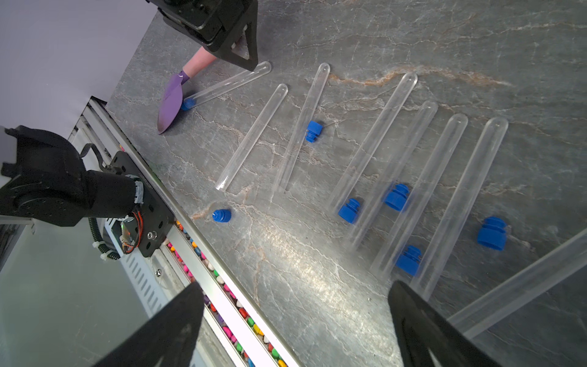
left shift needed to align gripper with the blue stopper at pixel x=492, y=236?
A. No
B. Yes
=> A. No
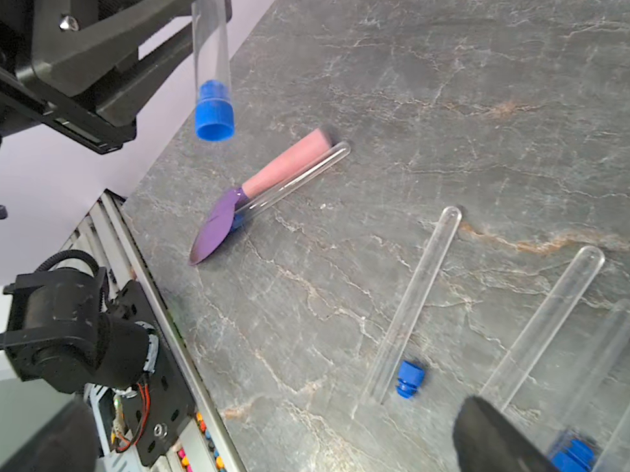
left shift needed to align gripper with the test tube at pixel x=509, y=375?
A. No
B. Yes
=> A. No
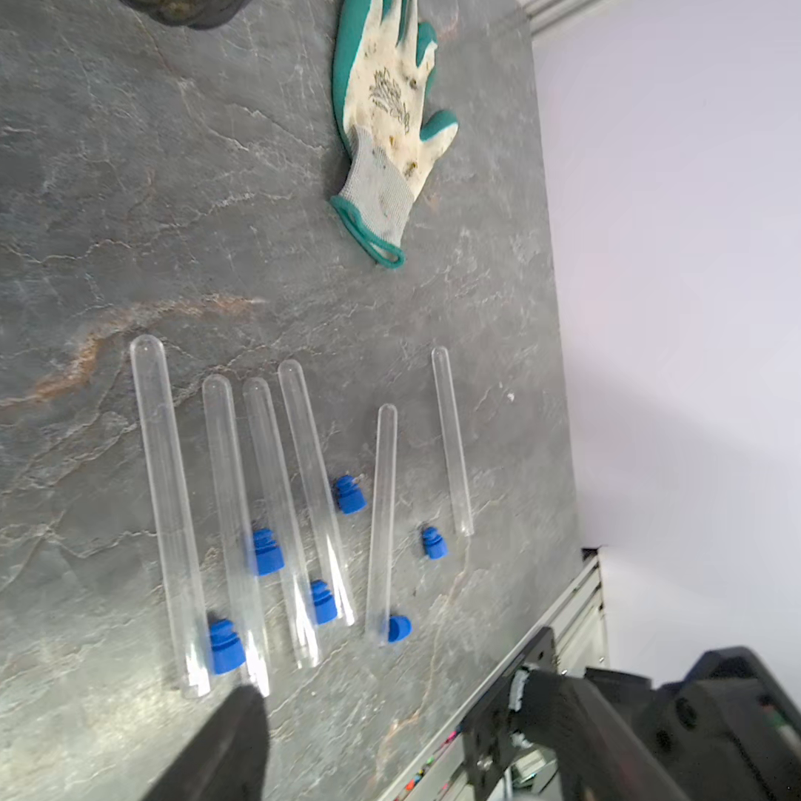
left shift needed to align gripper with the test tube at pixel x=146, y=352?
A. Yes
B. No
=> A. Yes
